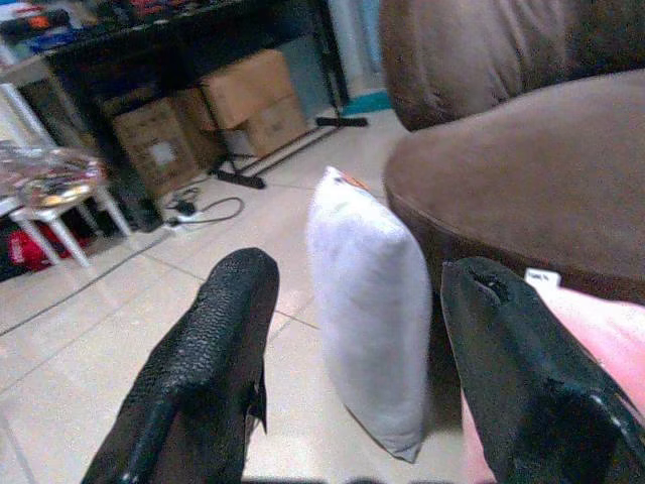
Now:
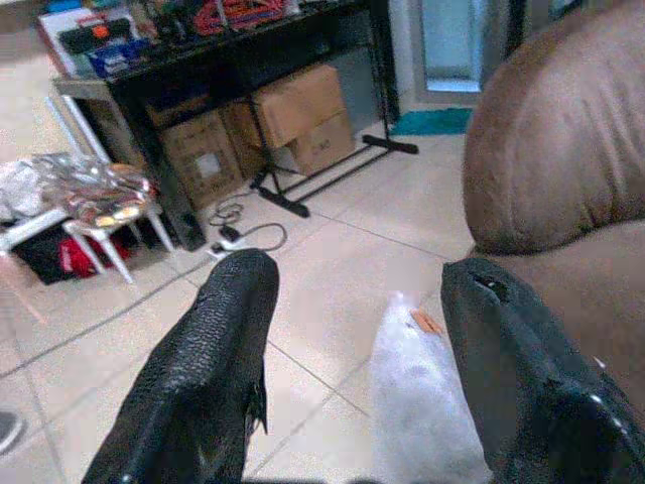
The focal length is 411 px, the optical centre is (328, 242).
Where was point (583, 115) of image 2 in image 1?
out of view
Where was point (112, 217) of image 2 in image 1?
[60, 196]
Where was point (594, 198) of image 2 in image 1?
[504, 63]
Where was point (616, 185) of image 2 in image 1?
[523, 49]
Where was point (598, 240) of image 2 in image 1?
[513, 103]
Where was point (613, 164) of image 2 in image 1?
[515, 29]
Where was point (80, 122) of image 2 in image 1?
[23, 110]
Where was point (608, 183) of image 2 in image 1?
[515, 47]
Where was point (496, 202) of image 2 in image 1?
[411, 67]
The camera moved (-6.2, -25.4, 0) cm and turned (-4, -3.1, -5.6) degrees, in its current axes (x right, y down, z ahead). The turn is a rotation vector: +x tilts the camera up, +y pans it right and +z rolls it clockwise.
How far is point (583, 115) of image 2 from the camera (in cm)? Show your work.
In image 1: out of view, so can't triangulate
Depth ~ 62.5 cm
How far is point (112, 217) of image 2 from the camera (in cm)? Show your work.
In image 1: (60, 196)
Lens distortion: small
Corrected for the turn = (60, 196) rotated by (4, 3.1, 5.6) degrees = (95, 144)
Disparity in y = 144 - 217 = -73 px
Pixels from centre = 144 - 242 = -98 px
Depth = (focal length * move down - pixels from centre * move ahead) / disparity = (411 * (-25.4) - (-98) * 0) / (-73) = (-10439.4 - 0) / (-73) = -10439.4 / (-73) = 143.0 cm
